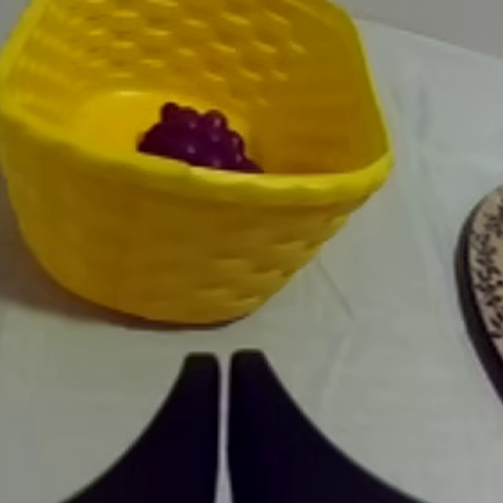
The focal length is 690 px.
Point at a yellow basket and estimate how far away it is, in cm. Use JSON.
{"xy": [172, 238], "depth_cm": 29.8}
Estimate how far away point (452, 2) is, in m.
0.664
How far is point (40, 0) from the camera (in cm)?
36.0
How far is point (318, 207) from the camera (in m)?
0.295
